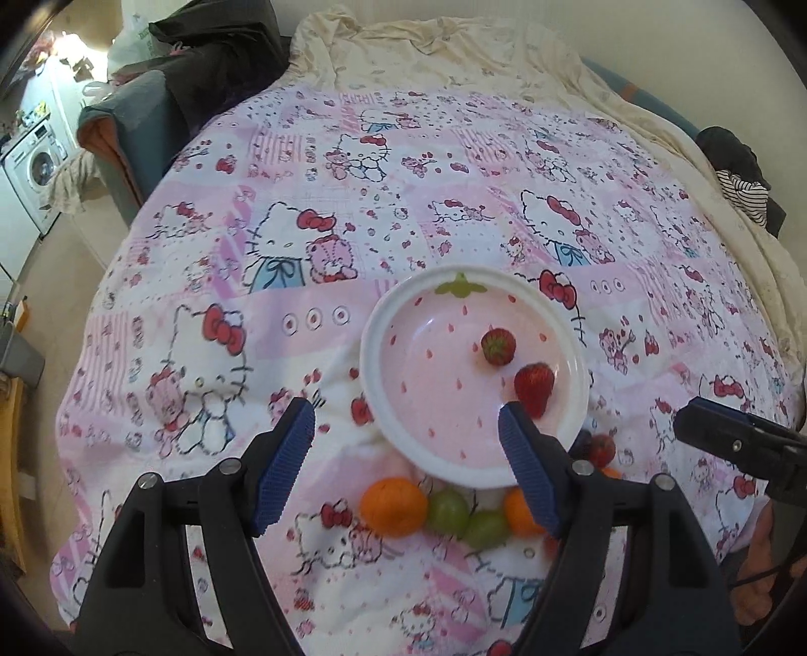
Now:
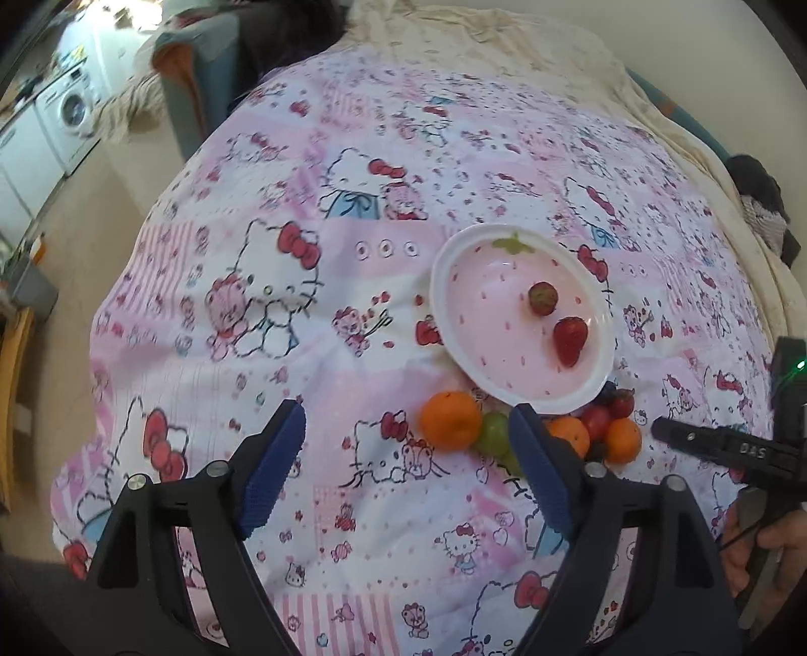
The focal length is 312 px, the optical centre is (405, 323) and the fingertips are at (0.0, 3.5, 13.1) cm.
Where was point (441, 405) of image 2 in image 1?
[376, 497]
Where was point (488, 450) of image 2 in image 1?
[442, 529]
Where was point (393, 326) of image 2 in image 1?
[327, 407]
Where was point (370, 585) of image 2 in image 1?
out of view
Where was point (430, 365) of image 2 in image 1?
[369, 447]
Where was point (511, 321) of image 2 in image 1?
[463, 378]
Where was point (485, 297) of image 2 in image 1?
[431, 355]
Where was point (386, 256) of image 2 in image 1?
[314, 328]
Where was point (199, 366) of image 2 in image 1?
[149, 464]
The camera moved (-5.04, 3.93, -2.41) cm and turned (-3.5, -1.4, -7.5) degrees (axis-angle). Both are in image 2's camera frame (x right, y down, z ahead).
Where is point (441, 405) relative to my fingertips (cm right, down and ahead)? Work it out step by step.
Match in image 1: (376, 497)
Lens distortion: too large to triangulate
Estimated depth: about 20.0 cm
Right of the camera = (x - centre x) * depth / focal length = (441 - 405) * 20.0 / 312 = 2.3 cm
Down from the camera = (y - centre y) * depth / focal length = (405 - 323) * 20.0 / 312 = 5.3 cm
Offset = (right, down, depth) - fingertips = (2.3, 5.3, 20.0) - (0.0, 3.5, 13.1) = (2.3, 1.8, 6.9) cm
Would the fingertips close on that exact spot? no
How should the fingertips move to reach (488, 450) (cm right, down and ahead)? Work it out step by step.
Match in image 1: (442, 529)
Lens distortion: too large to triangulate
Estimated depth: about 20.9 cm
Right of the camera: about 6.1 cm
Down from the camera: about 9.3 cm
Offset = (right, down, depth) - fingertips = (6.1, 9.3, 20.9) - (0.0, 3.5, 13.1) = (6.1, 5.8, 7.8) cm
Would the fingertips close on that exact spot? no
